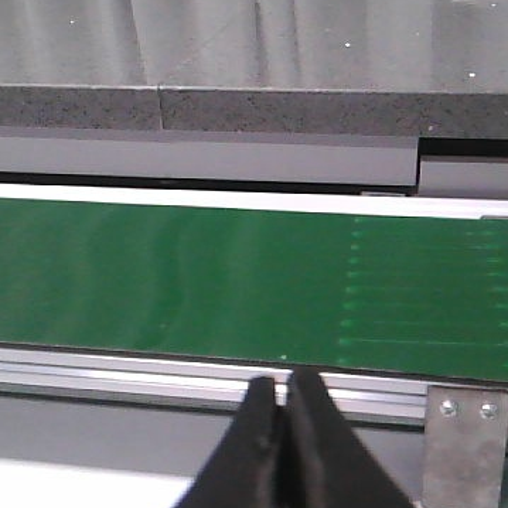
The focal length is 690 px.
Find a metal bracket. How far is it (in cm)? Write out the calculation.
Location: (467, 419)
Edges: (425, 446), (504, 452)
Size in the image = sqrt((504 - 425)^2 + (452 - 446)^2) = 79 px
Physical size: about 3.3 cm
Distance = focal length * physical size / size in the image = 690 * 3.3 / 79 = 28.8 cm
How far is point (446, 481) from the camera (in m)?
0.311
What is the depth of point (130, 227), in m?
0.423
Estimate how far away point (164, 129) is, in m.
0.613
